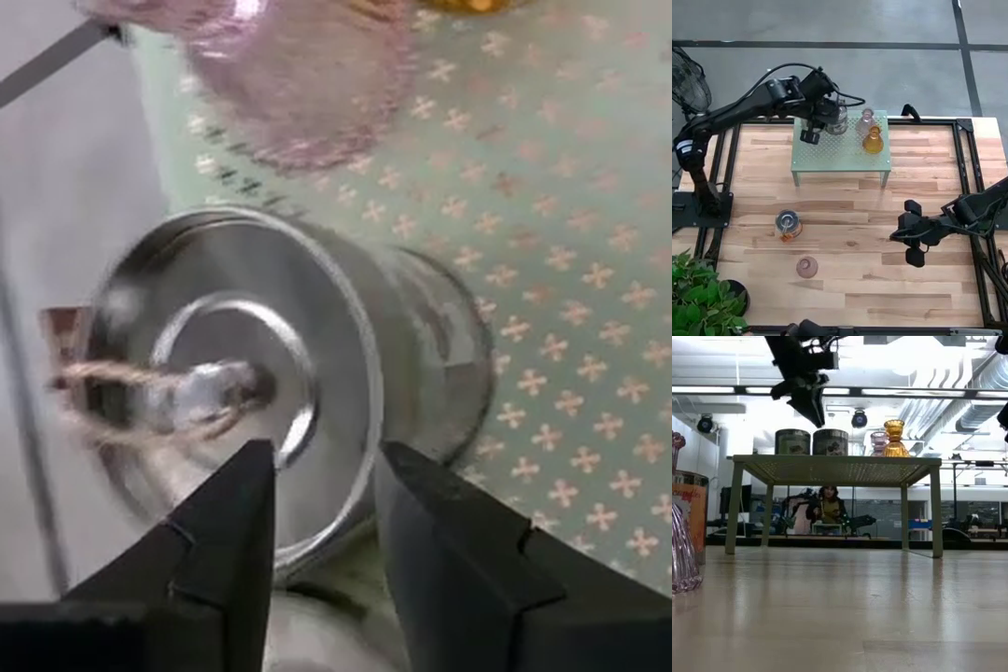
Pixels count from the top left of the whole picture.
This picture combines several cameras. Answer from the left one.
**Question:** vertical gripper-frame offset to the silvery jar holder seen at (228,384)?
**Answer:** 0.009 m up

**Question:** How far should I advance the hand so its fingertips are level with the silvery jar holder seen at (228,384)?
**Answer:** 0.023 m

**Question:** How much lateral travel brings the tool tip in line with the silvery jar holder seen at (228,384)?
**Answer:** 0.019 m left

